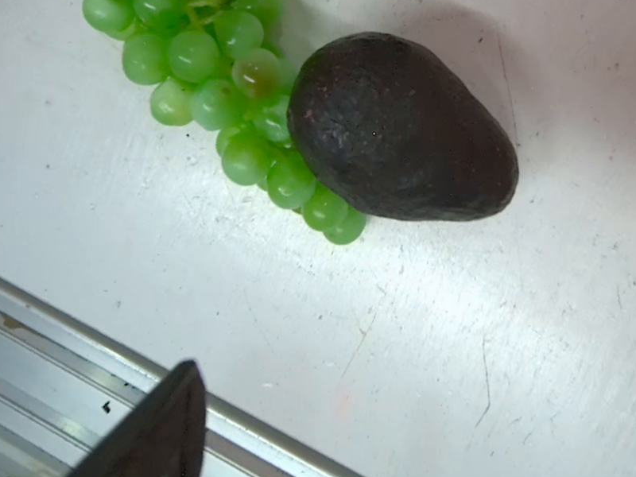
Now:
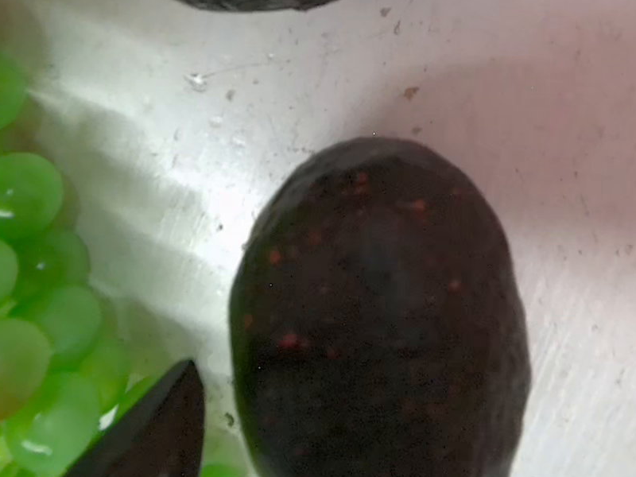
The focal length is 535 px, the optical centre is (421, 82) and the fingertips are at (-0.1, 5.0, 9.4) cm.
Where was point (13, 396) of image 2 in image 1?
[268, 83]
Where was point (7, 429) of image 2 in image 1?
[258, 107]
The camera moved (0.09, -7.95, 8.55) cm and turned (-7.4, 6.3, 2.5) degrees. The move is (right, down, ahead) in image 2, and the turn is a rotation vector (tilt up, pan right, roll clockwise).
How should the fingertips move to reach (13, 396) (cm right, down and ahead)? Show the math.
Match in image 1: (268, 83)
Lens distortion: small
Corrected for the turn = (268, 83) rotated by (7.4, -6.3, -2.5) degrees = (199, 21)
Parallax in y = 21 - 396 = -375 px
Pixels from centre = 21 - 82 = -61 px
Depth = (focal length · move down - pixels from centre · move ahead) / parallax = (535 · (-7.95) - (-61) · 8.55) / (-375) = (-4253.25 - (-521.55)) / (-375) = -3731.7 / (-375) = 10.0 cm
Right of the camera ≈ -7.6 cm
Down from the camera ≈ 5.5 cm
Offset = (right, down, depth) - fingertips = (-7.6, 5.5, 10.0) - (-0.1, 5.0, 9.4) = (-7.5, 0.5, 0.6) cm
Between the fingers? no
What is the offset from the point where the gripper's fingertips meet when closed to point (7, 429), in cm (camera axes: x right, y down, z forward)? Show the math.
Match in image 1: (258, 107)
Lens distortion: small
Corrected for the turn = (258, 107) rotated by (7.4, -6.3, -2.5) degrees = (191, 46)
Parallax in y = 46 - 429 = -383 px
Pixels from centre = 46 - 82 = -36 px
Depth = (focal length · move down - pixels from centre · move ahead) / parallax = (535 · (-7.95) - (-36) · 8.55) / (-383) = (-4253.25 - (-307.8)) / (-383) = -3945.45 / (-383) = 10.3 cm
Right of the camera ≈ -8.0 cm
Down from the camera ≈ 6.3 cm
Offset = (right, down, depth) - fingertips = (-8.0, 6.3, 10.3) - (-0.1, 5.0, 9.4) = (-7.9, 1.3, 0.9) cm
Between the fingers? no
